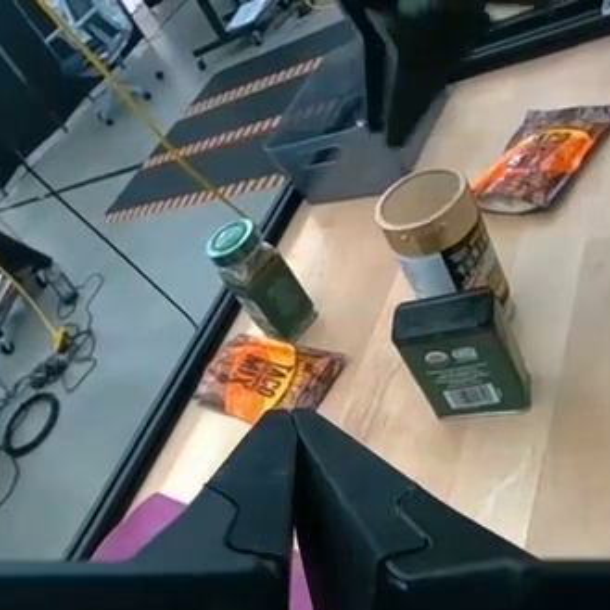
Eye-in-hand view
Distance (the green-lidded jar located at <262, 280>, the green lid located at <232, 241>) - 0.040 m
physical length of the green-lidded jar located at <262, 280> - 0.114 m
the green-lidded jar located at <262, 280> breadth - 0.050 m
camera depth of the green-lidded jar located at <262, 280> - 0.489 m
